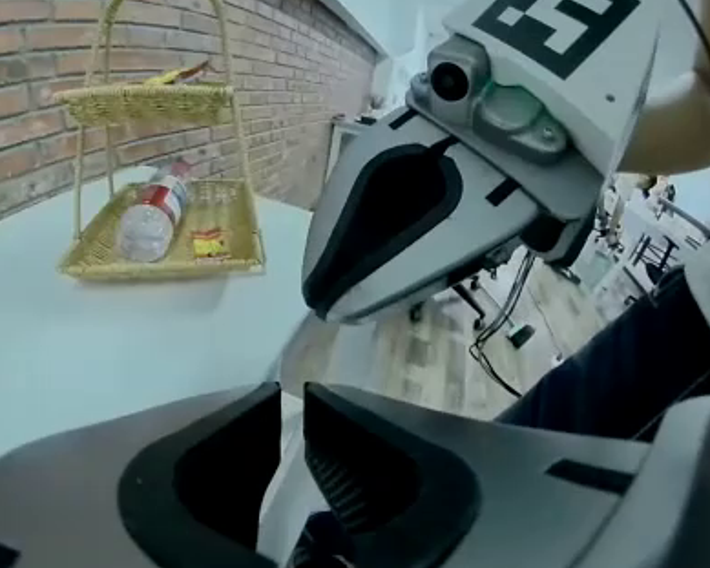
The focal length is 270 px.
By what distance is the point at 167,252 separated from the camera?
0.282 m

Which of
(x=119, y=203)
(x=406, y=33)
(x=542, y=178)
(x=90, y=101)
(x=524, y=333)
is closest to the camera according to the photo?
(x=542, y=178)

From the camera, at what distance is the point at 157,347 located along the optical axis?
220mm

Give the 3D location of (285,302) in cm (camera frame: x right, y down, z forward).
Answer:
(-8.0, 2.2, 31.7)

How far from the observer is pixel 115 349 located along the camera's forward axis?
0.659 feet

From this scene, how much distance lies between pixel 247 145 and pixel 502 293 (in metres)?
1.847

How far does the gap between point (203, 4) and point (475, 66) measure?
0.901 m

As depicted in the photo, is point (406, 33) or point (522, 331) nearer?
point (522, 331)

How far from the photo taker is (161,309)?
0.252 metres

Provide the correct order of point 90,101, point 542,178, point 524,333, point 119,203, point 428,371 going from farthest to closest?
point 524,333, point 428,371, point 119,203, point 90,101, point 542,178

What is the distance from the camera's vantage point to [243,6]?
59.3cm

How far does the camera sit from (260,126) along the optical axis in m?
0.992

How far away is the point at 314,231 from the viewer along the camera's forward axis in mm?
140

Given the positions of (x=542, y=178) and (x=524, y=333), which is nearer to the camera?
(x=542, y=178)

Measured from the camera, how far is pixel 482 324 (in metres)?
1.592

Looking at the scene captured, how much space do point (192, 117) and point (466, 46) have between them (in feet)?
0.726

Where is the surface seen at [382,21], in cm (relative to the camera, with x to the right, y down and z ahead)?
(32.4, -200.4, 162.3)

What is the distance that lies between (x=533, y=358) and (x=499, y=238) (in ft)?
5.825

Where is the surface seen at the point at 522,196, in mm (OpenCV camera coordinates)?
(70, -34, 105)

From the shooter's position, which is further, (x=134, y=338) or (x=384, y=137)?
(x=134, y=338)

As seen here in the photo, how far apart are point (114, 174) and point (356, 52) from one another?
6.832 ft

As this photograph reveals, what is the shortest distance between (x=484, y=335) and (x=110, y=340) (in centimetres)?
164.1

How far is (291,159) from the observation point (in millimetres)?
1393
